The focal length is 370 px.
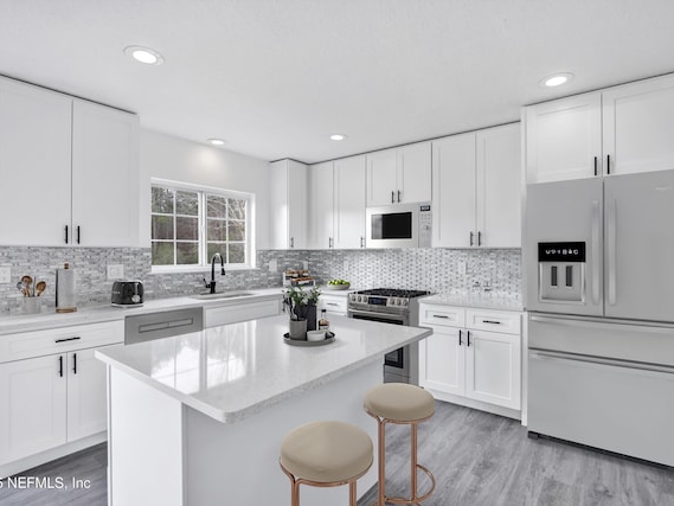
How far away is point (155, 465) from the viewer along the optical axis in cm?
141

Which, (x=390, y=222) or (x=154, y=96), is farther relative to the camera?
(x=390, y=222)

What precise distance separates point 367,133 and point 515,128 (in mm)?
1289

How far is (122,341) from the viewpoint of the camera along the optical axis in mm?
2703

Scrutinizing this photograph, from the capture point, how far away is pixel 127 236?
298cm

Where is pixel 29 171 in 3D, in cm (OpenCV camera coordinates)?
(-205, -54, 249)

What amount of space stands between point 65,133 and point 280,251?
2.61 metres

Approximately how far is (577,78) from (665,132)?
64 centimetres

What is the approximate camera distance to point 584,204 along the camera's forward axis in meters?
2.47

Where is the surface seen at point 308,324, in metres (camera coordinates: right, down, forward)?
(-0.14, 0.36, 1.88)

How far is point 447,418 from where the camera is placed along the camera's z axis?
3066 millimetres

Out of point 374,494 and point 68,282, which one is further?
point 68,282

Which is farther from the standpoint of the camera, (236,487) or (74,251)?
(74,251)

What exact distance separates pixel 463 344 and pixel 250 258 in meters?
2.58

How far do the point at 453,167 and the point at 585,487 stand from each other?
261 centimetres

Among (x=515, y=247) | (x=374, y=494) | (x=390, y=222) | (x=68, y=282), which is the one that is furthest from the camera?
(x=390, y=222)

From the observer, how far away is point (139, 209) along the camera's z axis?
10.2 feet

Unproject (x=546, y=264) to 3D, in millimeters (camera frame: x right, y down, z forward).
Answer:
(1468, 83, 2604)

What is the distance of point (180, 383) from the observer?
4.22ft

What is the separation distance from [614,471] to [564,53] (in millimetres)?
2520

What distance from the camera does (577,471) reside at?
230 cm

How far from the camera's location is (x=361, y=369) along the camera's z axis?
1.98m

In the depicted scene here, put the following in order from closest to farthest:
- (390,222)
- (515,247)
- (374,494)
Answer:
(374,494) → (515,247) → (390,222)
